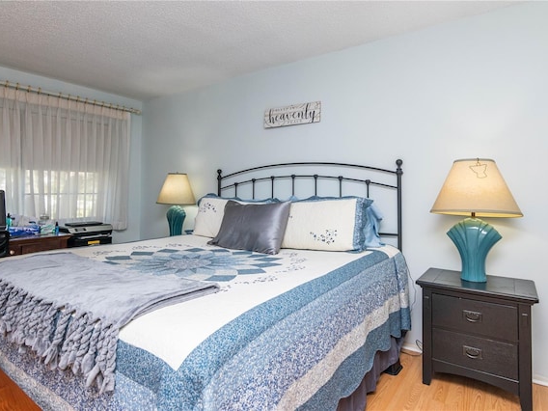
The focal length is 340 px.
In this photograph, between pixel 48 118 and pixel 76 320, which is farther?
pixel 48 118

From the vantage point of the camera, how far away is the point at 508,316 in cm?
168

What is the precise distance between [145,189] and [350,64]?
291 centimetres

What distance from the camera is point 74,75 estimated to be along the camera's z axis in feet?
11.1

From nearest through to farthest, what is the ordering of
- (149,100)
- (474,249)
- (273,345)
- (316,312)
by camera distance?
(273,345) → (316,312) → (474,249) → (149,100)

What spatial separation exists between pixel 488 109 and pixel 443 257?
99 cm

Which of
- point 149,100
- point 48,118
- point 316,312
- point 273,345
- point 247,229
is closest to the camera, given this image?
point 273,345

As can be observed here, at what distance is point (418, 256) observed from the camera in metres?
2.35

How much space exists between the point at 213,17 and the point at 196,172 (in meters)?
1.75

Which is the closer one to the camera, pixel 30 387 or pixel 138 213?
pixel 30 387

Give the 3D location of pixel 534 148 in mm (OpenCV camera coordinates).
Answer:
(1554, -342, 1967)

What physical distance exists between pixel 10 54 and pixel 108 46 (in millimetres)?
915

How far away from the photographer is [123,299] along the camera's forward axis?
106cm

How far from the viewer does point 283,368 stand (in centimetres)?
98

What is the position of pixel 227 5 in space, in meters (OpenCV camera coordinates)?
(-0.29, -1.25, 2.11)

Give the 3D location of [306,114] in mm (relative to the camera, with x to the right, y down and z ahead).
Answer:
(275, -773, 2843)

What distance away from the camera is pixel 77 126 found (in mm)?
3626

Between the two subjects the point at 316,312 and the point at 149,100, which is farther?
the point at 149,100

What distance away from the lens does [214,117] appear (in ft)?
11.5

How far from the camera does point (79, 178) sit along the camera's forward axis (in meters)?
3.68

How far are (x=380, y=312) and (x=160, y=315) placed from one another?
1230mm

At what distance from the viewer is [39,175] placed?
336 cm

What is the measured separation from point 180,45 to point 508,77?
2329 millimetres
